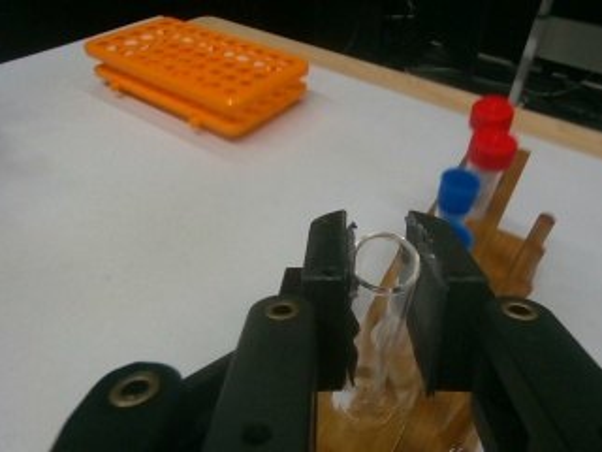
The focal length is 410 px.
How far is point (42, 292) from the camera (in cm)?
27.4
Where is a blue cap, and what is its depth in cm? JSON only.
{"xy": [459, 185], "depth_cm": 17.4}
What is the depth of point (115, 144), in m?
0.404
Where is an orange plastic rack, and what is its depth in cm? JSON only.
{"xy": [215, 78], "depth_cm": 41.1}
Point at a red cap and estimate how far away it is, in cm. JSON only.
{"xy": [493, 144], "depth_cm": 18.0}
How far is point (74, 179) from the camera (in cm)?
36.1
